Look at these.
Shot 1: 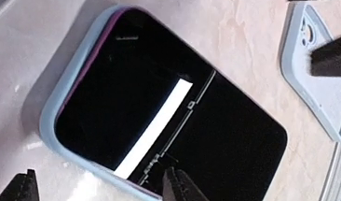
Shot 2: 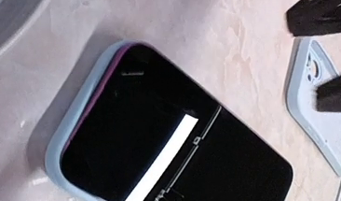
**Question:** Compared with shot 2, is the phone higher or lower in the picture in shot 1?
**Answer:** Higher

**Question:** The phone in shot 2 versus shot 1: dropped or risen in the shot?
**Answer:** Dropped

